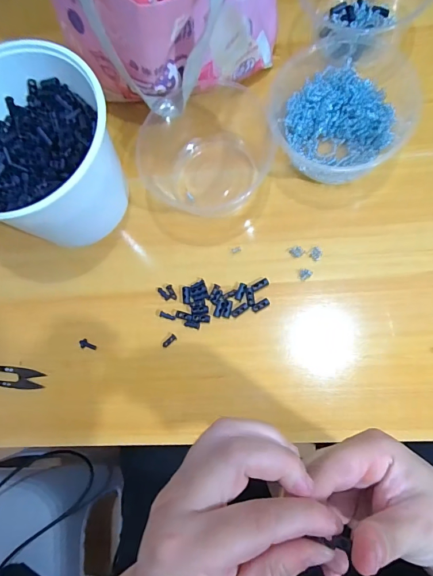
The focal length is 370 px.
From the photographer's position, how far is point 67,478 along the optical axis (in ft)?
1.892

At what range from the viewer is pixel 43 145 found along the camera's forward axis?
0.420 metres

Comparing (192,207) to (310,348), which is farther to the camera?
(192,207)

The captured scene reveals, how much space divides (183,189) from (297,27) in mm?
239

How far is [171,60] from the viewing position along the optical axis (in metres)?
0.397

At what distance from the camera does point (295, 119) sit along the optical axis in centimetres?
42.3

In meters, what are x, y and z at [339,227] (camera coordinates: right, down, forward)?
(0.130, -0.060, 0.398)

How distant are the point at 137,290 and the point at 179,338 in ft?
0.238

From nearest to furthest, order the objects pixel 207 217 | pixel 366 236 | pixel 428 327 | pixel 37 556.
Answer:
pixel 428 327 → pixel 366 236 → pixel 207 217 → pixel 37 556

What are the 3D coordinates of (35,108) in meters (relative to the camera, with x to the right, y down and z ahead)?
(-0.180, -0.174, 0.417)

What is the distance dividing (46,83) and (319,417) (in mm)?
424

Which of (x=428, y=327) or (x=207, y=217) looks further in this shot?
(x=207, y=217)

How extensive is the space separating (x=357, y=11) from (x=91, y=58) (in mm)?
299

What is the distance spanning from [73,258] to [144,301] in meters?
0.098

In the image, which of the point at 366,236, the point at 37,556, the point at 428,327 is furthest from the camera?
the point at 37,556

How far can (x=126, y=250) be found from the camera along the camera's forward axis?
0.433m

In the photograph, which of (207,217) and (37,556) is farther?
(37,556)

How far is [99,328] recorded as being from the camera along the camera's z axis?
0.408 metres

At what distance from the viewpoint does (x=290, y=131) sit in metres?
0.428

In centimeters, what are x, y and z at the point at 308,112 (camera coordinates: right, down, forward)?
(9.9, -18.1, 42.1)

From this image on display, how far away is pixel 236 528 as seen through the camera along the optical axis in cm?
13.5

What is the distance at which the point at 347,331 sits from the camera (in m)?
0.367

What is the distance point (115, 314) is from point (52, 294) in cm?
7.9
